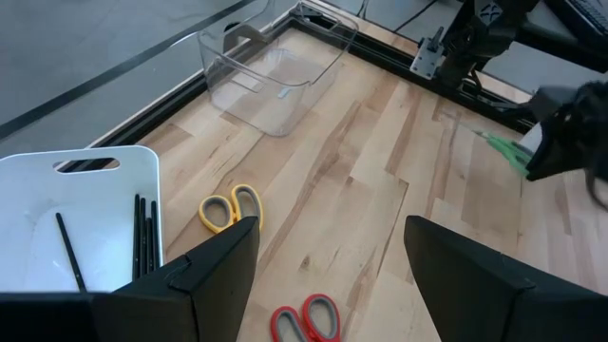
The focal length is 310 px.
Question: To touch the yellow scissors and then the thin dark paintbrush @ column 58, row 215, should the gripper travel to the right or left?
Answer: Left.

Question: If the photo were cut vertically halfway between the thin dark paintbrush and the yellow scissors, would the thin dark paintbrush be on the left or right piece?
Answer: Left.

